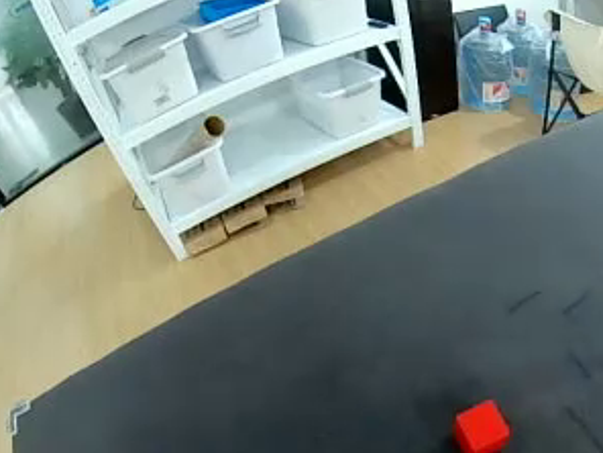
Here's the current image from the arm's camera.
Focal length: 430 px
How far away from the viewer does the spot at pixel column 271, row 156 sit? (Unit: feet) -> 5.5
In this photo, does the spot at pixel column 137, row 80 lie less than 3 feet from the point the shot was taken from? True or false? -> False
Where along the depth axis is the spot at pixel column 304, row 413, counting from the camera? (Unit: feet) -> 1.0
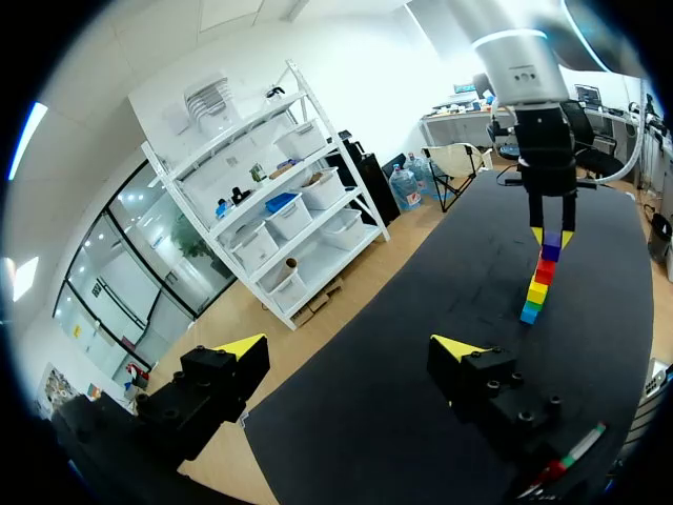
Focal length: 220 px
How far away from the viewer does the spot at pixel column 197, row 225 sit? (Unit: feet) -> 3.6
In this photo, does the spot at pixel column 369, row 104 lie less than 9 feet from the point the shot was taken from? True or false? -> True
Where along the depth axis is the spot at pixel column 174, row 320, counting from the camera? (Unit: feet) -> 7.7
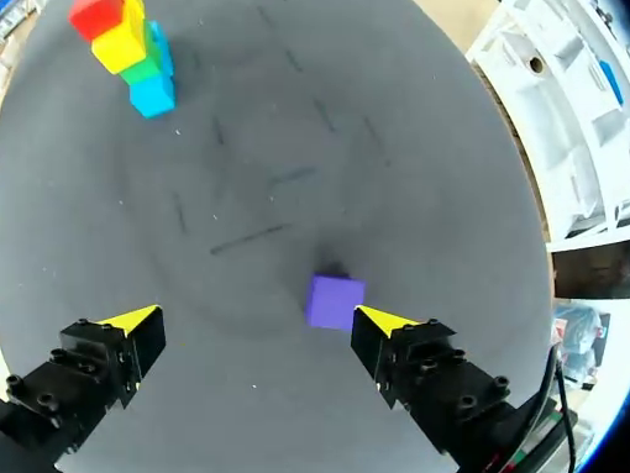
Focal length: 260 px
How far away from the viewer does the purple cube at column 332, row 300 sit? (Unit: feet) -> 0.5
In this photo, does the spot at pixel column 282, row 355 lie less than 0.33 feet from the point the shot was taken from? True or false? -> False
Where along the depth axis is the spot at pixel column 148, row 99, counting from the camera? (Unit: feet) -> 0.5
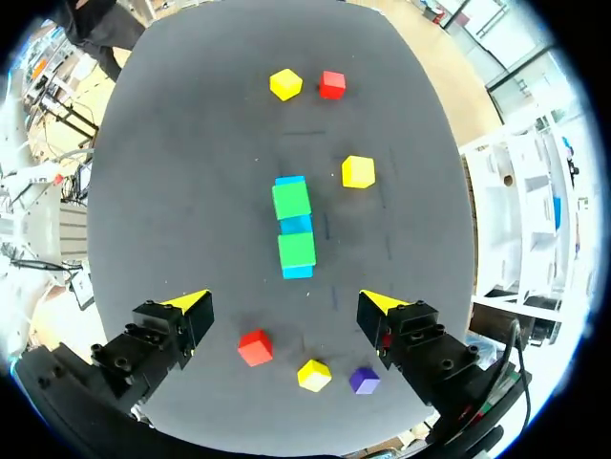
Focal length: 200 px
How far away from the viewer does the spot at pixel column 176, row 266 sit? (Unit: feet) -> 0.7
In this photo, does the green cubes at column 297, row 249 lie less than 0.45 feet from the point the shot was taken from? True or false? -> False
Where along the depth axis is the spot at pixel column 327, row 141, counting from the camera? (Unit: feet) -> 0.8
